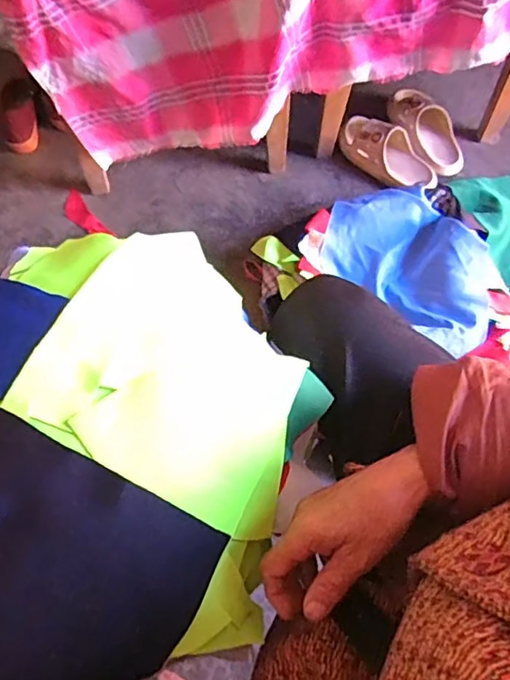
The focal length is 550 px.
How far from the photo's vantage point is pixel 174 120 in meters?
0.90

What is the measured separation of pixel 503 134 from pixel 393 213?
1.307 feet

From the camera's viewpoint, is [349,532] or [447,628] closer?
[447,628]

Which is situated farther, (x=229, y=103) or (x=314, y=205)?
(x=314, y=205)

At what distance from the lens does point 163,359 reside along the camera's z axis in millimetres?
393

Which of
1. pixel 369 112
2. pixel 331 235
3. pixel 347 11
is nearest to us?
pixel 347 11

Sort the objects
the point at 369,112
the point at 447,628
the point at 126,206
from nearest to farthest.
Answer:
the point at 447,628 → the point at 126,206 → the point at 369,112

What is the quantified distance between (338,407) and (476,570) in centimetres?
20.1

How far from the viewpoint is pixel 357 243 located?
958 millimetres

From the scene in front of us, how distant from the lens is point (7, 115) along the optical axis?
1.12 metres

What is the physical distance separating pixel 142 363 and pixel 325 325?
0.562 feet

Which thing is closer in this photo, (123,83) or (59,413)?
(59,413)

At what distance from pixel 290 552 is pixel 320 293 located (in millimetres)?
228

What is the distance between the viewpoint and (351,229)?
3.154 feet

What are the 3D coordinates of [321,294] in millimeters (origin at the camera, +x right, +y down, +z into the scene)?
(60, -41, 499)

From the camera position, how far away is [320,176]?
43.07 inches

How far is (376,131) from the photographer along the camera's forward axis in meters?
1.05

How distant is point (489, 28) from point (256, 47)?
1.012 ft

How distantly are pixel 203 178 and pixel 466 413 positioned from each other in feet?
2.79

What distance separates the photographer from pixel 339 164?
1095mm

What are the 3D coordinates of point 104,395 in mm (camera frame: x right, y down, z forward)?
(-102, 38, 375)

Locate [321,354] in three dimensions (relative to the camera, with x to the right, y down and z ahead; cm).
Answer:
(5.7, 1.2, 47.4)

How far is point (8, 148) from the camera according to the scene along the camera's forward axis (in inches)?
43.78
